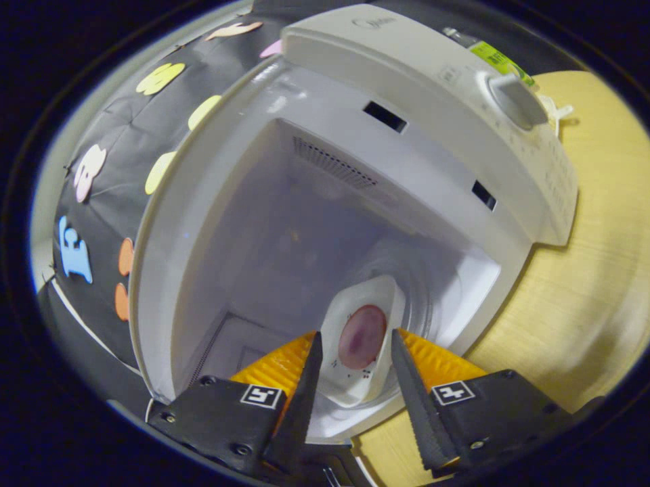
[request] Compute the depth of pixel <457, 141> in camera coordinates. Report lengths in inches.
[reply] 3 inches
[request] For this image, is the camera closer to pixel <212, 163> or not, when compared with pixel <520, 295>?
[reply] yes
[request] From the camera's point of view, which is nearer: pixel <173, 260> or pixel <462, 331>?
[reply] pixel <173, 260>
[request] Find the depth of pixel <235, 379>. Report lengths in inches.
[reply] 3 inches
